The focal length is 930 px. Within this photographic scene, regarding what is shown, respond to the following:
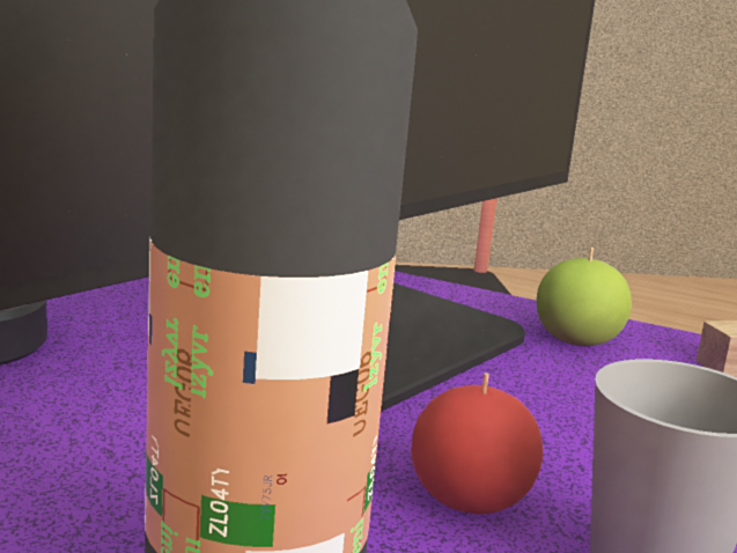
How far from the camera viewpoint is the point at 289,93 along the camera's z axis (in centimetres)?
27.6

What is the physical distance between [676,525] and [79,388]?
0.353 meters

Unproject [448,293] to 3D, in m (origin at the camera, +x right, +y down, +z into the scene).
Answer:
(0.069, 0.015, 0.804)

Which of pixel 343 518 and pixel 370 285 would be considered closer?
pixel 370 285

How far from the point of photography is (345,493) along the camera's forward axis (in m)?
0.332

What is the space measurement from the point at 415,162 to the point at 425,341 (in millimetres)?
129

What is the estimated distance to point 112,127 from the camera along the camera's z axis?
0.453 m

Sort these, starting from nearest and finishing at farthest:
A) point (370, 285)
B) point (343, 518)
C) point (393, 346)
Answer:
point (370, 285), point (343, 518), point (393, 346)

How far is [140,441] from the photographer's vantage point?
19.79 inches

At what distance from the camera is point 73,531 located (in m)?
0.417

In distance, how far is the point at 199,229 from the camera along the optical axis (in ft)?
0.962

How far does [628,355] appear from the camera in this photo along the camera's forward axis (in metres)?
0.695

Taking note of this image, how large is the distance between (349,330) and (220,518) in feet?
0.263

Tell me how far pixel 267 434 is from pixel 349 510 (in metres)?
0.051

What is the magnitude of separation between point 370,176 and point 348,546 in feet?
0.460

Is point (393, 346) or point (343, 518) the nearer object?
point (343, 518)

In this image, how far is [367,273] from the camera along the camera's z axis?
30.8cm

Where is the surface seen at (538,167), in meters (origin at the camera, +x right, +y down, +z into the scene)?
(0.150, -0.097, 0.819)

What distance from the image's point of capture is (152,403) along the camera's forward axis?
0.330 metres

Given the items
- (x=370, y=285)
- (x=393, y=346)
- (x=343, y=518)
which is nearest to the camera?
(x=370, y=285)

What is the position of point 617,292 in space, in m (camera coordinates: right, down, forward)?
(0.181, 0.011, 0.676)

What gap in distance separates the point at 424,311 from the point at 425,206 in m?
0.084
